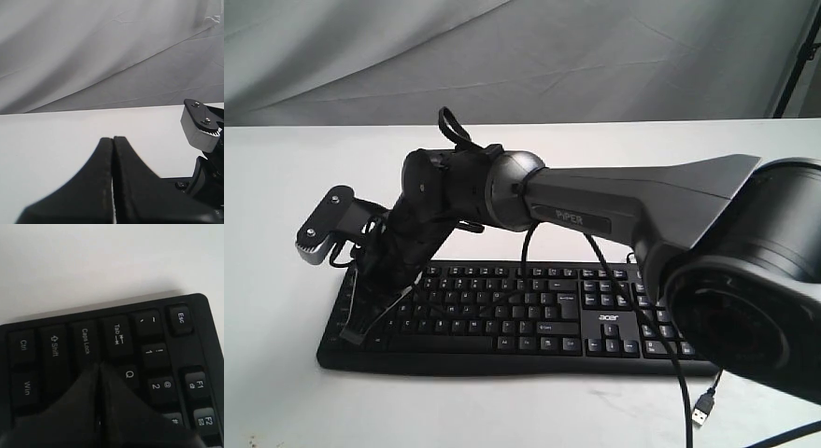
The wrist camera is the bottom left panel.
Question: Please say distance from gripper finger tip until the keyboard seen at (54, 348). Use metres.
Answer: About 0.038 m straight-line.

